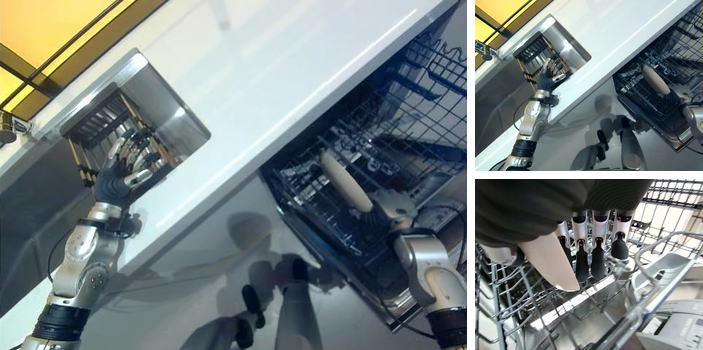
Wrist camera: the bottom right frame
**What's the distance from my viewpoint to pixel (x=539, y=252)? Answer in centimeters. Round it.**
Its depth is about 8cm.

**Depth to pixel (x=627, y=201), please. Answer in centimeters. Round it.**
7cm or so.

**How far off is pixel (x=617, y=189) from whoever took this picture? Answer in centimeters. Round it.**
Estimated at 6cm.

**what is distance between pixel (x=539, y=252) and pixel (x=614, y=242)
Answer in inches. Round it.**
My estimate is 3in.

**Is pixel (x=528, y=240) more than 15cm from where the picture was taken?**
No

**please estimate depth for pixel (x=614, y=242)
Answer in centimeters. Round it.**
Pixel (x=614, y=242) sits about 13cm away.

